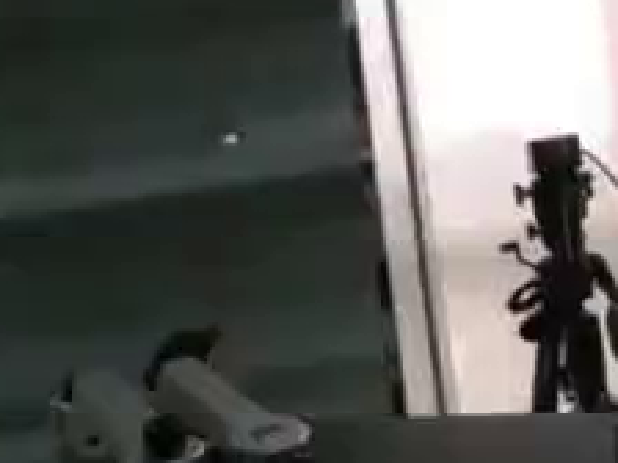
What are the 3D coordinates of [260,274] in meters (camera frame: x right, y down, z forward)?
(-0.079, 0.071, 1.626)

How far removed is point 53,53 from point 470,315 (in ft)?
2.969

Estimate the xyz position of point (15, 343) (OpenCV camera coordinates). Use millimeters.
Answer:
(-516, 193, 1721)

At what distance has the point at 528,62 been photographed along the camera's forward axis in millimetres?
1713

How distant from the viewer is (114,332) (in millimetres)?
1683

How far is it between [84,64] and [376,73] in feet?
2.467

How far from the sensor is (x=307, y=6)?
163.5cm

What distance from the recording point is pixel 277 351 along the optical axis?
1625mm

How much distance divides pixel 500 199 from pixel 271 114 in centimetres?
45.8

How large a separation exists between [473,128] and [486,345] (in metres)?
0.410

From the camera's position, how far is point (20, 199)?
1313mm

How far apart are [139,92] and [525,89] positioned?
72.3 cm

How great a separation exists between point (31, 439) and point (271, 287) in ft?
1.460

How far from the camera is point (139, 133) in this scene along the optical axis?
1.703 m

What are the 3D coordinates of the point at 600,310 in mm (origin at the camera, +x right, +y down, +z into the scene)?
(387, 104, 1193)

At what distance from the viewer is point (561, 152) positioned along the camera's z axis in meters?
1.221

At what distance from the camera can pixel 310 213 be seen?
1607mm

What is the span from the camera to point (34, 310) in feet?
5.620
